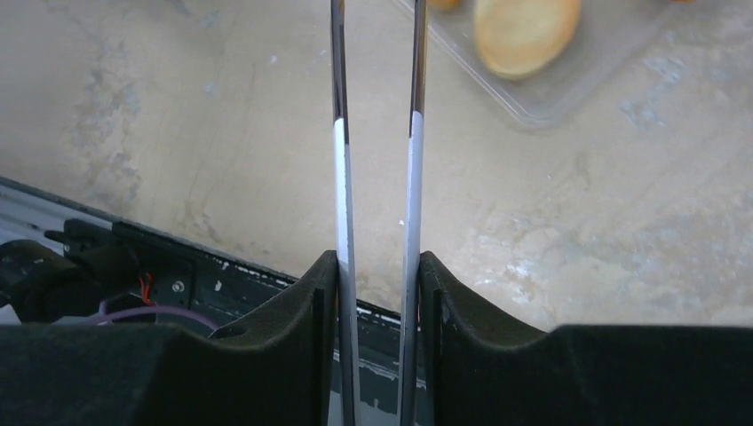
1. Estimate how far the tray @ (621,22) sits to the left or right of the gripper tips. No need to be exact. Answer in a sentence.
The side offset from the fingertips to the tray works out to 194 millimeters to the right.
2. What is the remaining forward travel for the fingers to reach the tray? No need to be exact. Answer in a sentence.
For the fingertips to be even with the tray, the arm must advance 234 millimeters.
